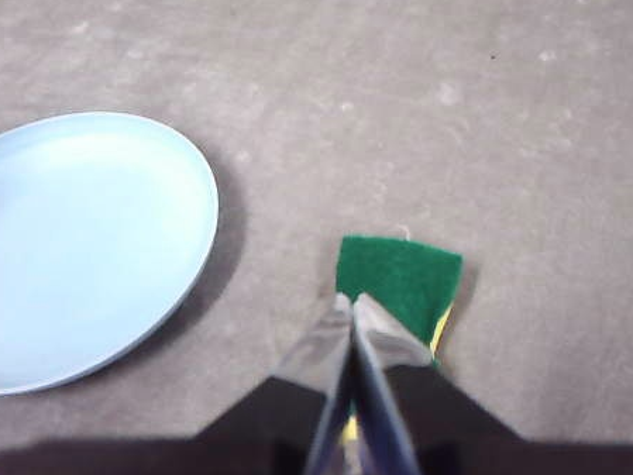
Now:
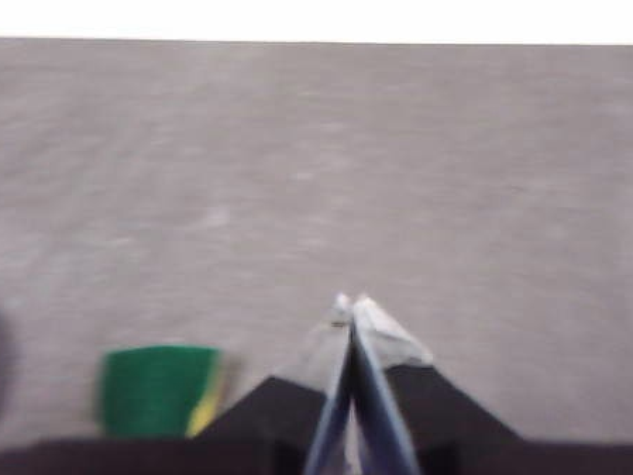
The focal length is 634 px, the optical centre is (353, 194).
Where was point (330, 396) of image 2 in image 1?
on the gripper
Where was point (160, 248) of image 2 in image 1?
[386, 121]
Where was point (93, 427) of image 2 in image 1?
[326, 307]
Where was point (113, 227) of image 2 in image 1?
[337, 89]
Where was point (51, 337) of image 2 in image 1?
[279, 201]
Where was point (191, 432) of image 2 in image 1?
[436, 340]
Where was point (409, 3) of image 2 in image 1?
out of view
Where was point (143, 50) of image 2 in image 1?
out of view
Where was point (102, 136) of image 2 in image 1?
out of view
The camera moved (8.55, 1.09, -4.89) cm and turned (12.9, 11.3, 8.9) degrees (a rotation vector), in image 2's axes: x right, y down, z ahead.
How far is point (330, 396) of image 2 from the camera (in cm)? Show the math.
Match in image 1: it moves with the camera, so can't triangulate
Depth ≈ 9.1 cm
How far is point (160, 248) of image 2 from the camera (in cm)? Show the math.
Match in image 1: (386, 121)
Lens distortion: small
With the camera's turn undone = (386, 121) rotated by (-12.9, -11.3, -8.9) degrees = (260, 270)
Shift in x = 260 - 160 = 100 px
Pixels from centre = 260 - 353 = -93 px
Depth = (focal length · move right - pixels from centre · move ahead) / shift = (634 · 8.55 - (-93) · (-4.89)) / 100 = (5420.7 - 454.77) / 100 = 4965.93 / 100 = 49.7 cm
